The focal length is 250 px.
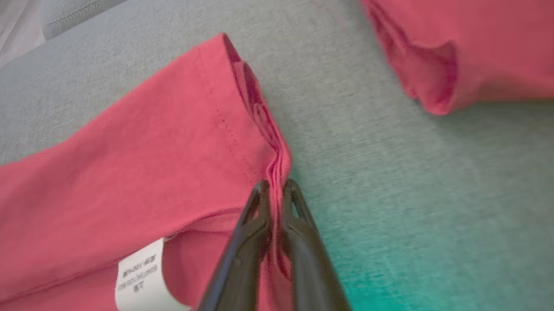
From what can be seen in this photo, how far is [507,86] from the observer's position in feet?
0.289

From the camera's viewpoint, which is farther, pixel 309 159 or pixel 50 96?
pixel 50 96

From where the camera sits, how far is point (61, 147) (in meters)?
0.130

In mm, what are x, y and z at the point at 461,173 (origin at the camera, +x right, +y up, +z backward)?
(75, -8, -100)

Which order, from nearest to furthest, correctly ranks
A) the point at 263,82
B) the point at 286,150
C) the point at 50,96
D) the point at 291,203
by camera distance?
the point at 291,203, the point at 286,150, the point at 263,82, the point at 50,96

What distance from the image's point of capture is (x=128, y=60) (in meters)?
0.181

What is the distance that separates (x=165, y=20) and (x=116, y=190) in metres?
0.151

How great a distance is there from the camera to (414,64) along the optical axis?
10.7 centimetres

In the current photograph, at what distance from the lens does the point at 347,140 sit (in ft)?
0.380

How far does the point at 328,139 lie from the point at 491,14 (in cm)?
7.7

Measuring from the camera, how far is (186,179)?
11.5 cm

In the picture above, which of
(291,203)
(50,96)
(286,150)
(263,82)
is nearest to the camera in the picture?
(291,203)

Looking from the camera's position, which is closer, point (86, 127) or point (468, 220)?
point (468, 220)

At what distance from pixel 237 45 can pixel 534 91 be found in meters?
0.149

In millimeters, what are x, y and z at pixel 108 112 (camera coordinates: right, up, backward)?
(-88, 22, -127)

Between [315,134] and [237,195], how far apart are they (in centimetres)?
4.7

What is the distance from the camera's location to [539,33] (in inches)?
3.52

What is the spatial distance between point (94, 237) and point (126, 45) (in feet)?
0.501

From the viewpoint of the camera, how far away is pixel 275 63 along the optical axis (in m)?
0.147

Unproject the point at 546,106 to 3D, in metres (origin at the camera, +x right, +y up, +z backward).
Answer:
(0.118, 0.022, -0.105)

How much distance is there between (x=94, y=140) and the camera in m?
0.126

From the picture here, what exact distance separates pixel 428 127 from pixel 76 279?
183 mm

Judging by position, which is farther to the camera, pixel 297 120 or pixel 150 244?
pixel 297 120
